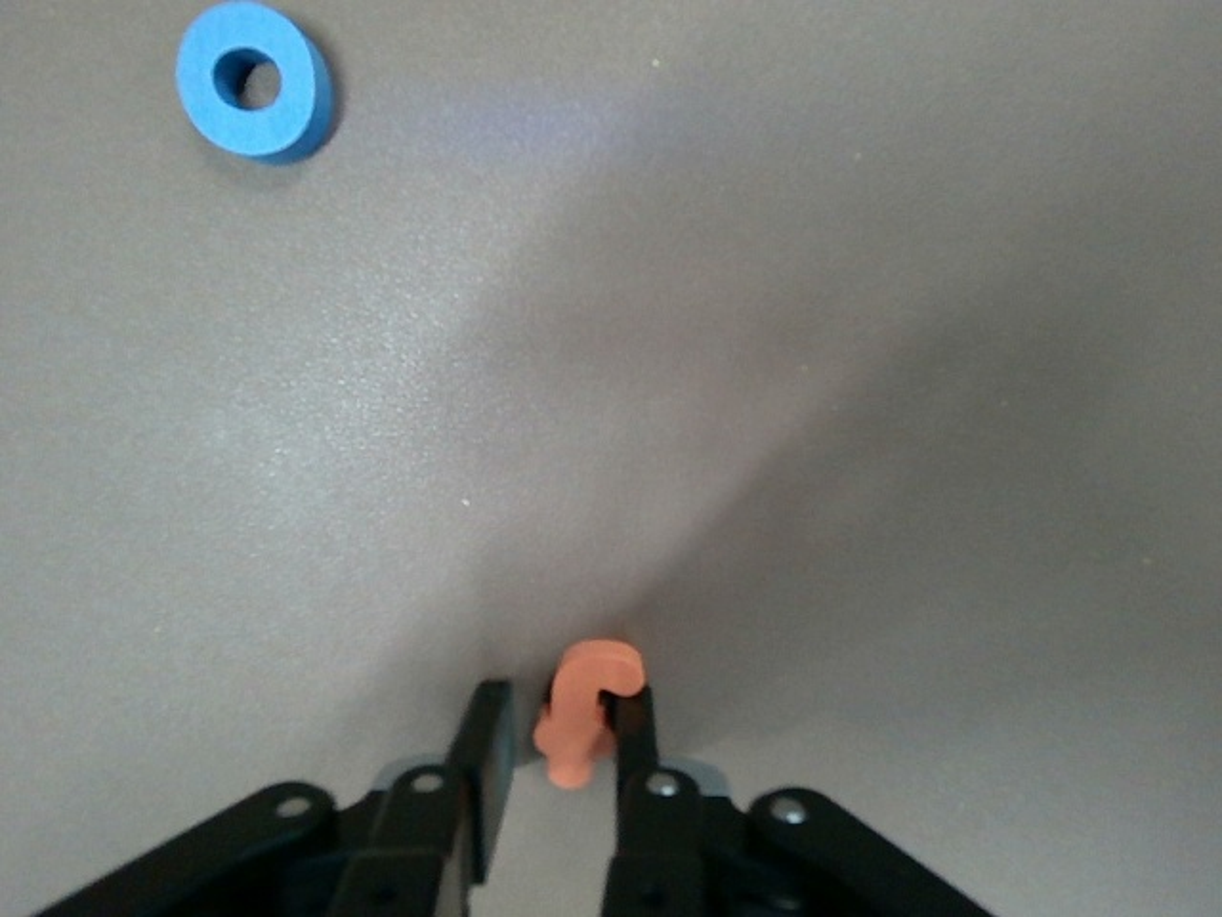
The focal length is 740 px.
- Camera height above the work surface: 5.7 in
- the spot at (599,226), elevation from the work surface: 0.0 in
